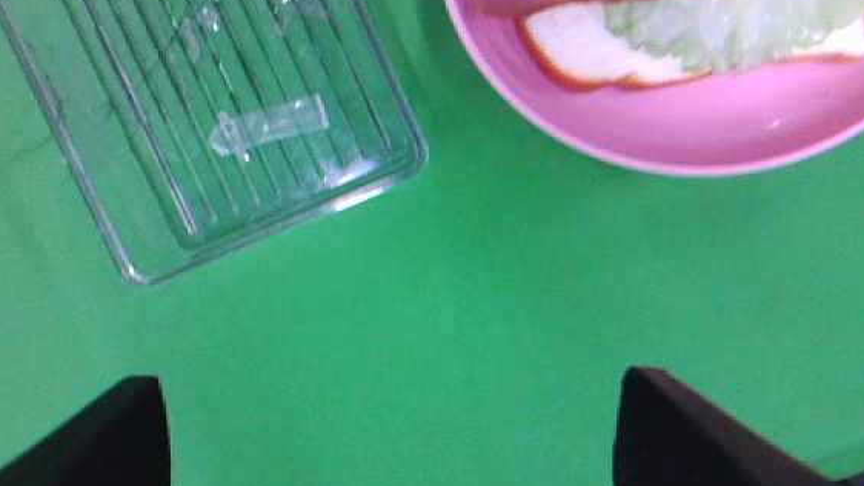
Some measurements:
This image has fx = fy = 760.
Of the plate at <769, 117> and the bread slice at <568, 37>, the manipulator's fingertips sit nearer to the bread slice.
